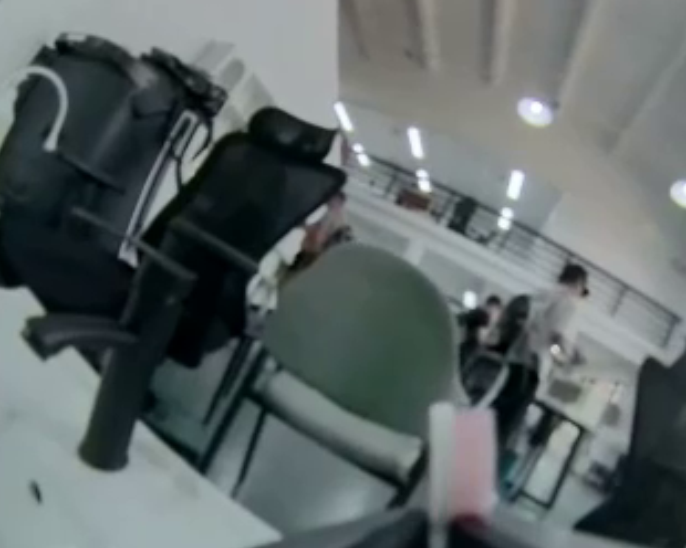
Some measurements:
depth of the pink-and-white toothbrush @ [459, 460]
[centimetres]
8.2 centimeters.

Compute the depth of point [200, 502] in camera coordinates. [centimetres]
24.4 centimeters.

Would point [651, 153] be farther from the viewpoint than point [490, 429]? Answer yes or no.
Yes.

Guess how far point [682, 197] is from the lens. [centimetres]
366.0 centimeters.

Depth estimate for point [339, 398], please. [centimetres]
55.3 centimeters.

From where the camera sits, does point [284, 440] lie nearer than point [653, 76]? Answer yes or no.
Yes.

How far from the pink-and-white toothbrush @ [459, 460] is point [682, 197], in centimetres?
649.8 centimeters.

